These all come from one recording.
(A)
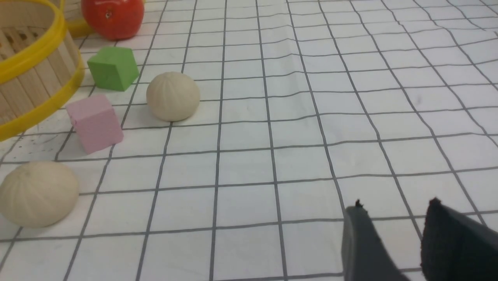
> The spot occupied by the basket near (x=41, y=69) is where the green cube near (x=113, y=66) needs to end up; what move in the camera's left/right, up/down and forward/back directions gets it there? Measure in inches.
2.3 inches left, 0.3 inches down and 1.0 inches back
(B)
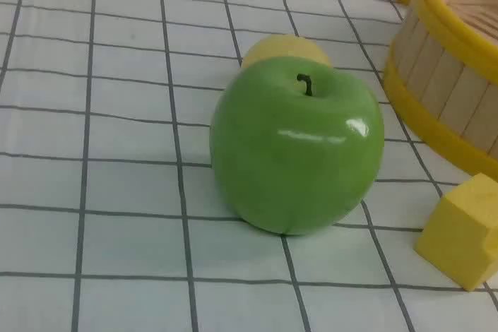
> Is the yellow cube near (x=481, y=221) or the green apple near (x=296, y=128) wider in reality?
the green apple
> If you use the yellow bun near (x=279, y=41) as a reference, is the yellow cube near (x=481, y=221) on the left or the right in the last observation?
right
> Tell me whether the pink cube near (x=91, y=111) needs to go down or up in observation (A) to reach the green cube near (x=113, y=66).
up
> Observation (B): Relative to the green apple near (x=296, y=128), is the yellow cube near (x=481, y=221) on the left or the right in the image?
right
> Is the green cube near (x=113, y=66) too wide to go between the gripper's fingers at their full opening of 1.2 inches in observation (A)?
yes
